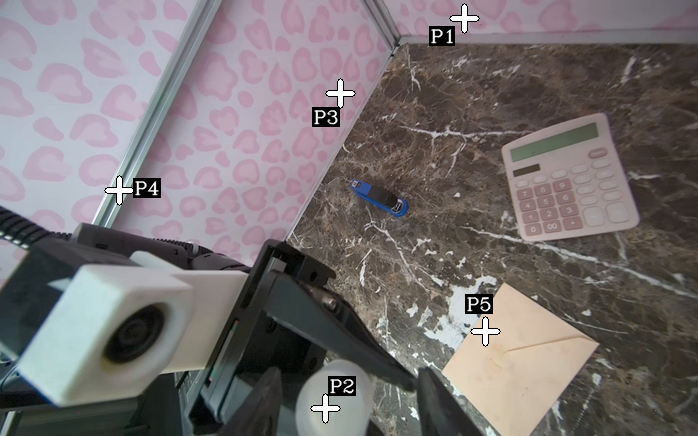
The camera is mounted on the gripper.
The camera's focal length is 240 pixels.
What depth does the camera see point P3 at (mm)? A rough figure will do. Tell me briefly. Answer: I'd estimate 723 mm.
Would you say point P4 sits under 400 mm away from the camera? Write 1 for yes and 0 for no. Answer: 0
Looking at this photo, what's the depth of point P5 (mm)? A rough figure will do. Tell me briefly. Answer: Roughly 362 mm from the viewpoint.
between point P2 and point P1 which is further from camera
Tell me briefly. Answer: The more distant is point P1.
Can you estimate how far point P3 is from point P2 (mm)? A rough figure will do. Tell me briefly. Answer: Roughly 755 mm.
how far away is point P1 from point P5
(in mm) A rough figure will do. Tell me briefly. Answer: 592 mm
